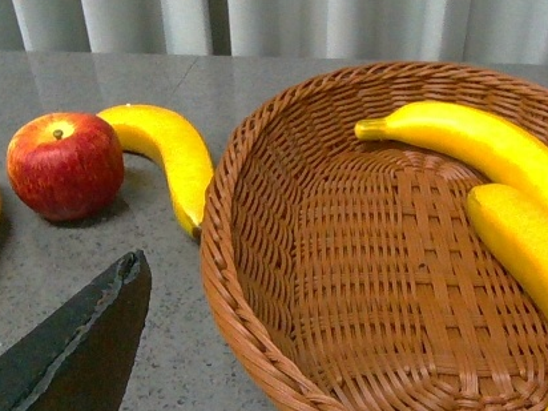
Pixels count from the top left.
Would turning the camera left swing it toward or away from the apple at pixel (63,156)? toward
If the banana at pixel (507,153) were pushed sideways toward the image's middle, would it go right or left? left
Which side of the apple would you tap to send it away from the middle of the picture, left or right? right
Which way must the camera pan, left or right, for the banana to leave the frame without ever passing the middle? left
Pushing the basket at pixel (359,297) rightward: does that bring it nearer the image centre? no
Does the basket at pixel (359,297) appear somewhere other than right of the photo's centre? no
